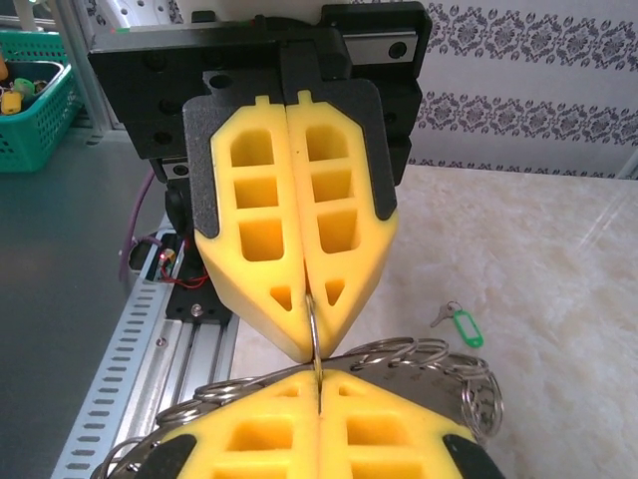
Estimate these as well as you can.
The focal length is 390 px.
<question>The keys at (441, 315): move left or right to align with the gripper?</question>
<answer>Left.</answer>
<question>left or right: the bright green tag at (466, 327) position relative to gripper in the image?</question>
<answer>Right.</answer>
